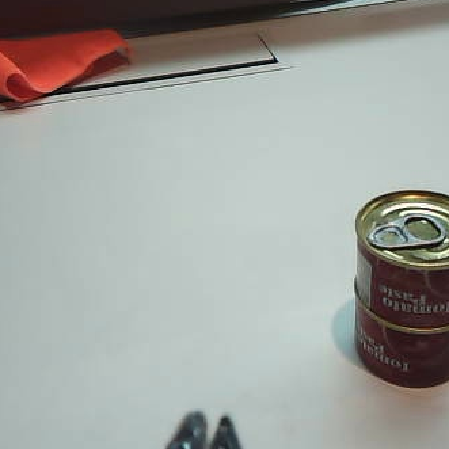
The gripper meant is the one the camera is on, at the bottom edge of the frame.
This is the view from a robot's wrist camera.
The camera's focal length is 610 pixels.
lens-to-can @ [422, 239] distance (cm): 25.4
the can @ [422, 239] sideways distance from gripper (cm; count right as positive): 7.1
